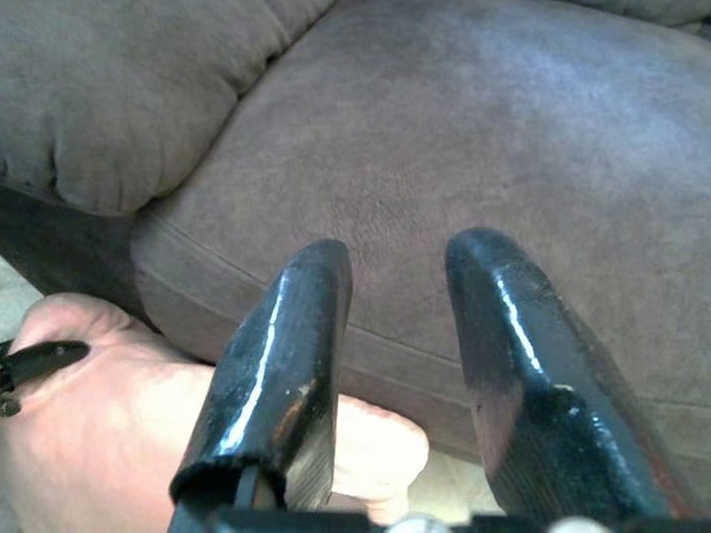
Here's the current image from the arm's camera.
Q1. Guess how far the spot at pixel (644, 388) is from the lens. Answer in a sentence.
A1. From the viewpoint of this photo, the spot at pixel (644, 388) is 29.0 centimeters away.

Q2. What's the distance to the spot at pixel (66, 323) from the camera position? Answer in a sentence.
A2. In this image, the depth of the spot at pixel (66, 323) is roughly 39.8 centimeters.

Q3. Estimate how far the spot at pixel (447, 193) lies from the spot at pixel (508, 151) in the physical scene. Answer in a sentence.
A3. As the crow flies, the spot at pixel (508, 151) to the spot at pixel (447, 193) is 6.3 centimeters.

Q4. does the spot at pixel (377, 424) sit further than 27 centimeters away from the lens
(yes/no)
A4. Yes.

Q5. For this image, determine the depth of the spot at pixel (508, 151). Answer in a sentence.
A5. Along the camera's viewing axis, the spot at pixel (508, 151) is 33.2 centimeters out.

